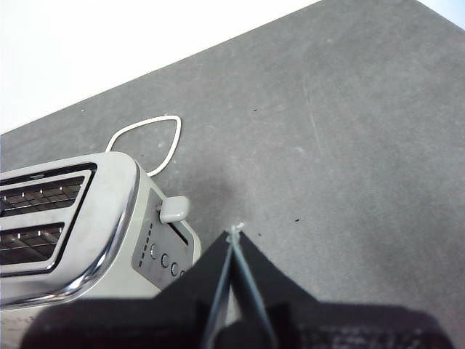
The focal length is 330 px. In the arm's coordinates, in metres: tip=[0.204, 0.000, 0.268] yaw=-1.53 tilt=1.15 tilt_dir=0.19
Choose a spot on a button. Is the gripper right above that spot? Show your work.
Button: at (165, 259)
Where the gripper would land: below the image
Offset right in the image ~ -0.122 m
Offset up in the image ~ 0.084 m
Image right, in the arm's axes = (cos(yaw), sin(yaw)) = (cos(-1.53), sin(-1.53)) = (0.041, -0.999)
Image up, in the arm's axes = (-sin(yaw), cos(yaw)) = (0.999, 0.041)
Move = offset right * image right + offset up * image up = -0.122 * (0.041, -0.999) + 0.084 * (0.999, 0.041) = (0.079, 0.125) m
Target = tip + move = (0.204, 0.000) + (0.079, 0.125) = (0.283, 0.125) m
Length of the move = sqrt(0.079**2 + 0.125**2) = 0.148 m
Lined up (within 0.02 m)? 0.148 >= 0.02, so no
